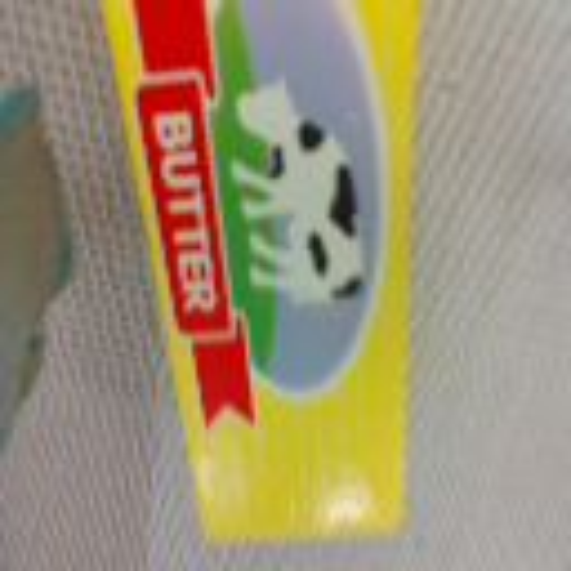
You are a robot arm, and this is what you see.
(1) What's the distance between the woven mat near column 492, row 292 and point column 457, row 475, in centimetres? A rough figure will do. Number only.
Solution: 3
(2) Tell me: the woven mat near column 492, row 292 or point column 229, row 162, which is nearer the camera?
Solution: point column 229, row 162
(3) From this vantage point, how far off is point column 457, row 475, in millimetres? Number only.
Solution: 114
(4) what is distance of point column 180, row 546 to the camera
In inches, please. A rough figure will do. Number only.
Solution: 4
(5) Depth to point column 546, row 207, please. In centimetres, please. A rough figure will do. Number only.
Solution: 9
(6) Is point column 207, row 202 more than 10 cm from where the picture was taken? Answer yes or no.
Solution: no
